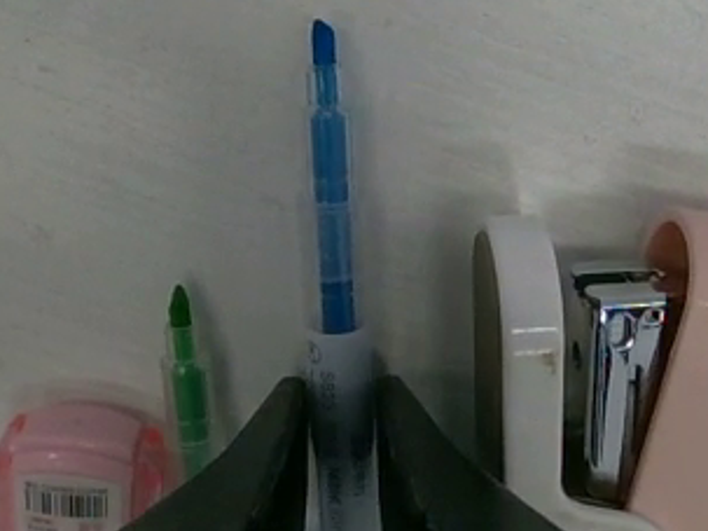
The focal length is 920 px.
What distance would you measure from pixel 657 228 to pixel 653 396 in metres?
0.024

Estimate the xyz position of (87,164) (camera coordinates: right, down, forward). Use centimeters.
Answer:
(-3.9, -1.5, 13.5)

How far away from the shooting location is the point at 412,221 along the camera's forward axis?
0.140m

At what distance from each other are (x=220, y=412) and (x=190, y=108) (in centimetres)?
5.1

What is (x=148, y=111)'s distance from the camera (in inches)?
5.21

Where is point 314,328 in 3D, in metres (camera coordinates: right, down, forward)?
(-0.006, 0.010, 0.145)

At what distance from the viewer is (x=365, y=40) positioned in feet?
0.423

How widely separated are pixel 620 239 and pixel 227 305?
0.202ft

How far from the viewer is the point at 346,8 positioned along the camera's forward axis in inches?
5.01

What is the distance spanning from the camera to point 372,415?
0.482 ft

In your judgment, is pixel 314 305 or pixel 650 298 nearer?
pixel 650 298

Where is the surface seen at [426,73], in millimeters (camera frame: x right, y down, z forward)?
(10, -27, 131)

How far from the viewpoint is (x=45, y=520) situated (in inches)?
5.70

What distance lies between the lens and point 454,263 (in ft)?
0.467

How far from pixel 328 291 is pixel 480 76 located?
38mm

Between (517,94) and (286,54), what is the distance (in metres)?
0.034

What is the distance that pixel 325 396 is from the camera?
143 millimetres

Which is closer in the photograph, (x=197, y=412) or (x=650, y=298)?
(x=650, y=298)

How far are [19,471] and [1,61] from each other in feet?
0.203

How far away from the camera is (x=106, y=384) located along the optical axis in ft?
0.493
